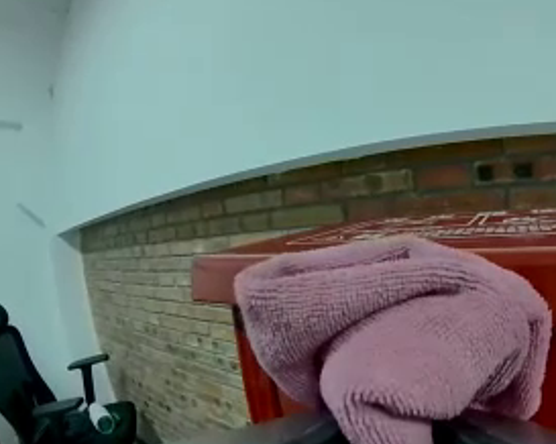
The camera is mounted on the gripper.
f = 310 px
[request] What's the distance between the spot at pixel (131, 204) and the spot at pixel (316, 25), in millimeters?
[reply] 855 millimeters
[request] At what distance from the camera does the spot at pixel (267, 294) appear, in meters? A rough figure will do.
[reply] 0.09 meters
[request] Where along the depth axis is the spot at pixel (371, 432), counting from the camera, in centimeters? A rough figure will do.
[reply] 6 centimeters
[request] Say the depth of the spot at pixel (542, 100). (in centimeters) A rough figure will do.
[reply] 34 centimeters
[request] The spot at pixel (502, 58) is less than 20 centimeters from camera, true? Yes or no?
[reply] no
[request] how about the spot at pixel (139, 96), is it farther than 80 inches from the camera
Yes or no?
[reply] no
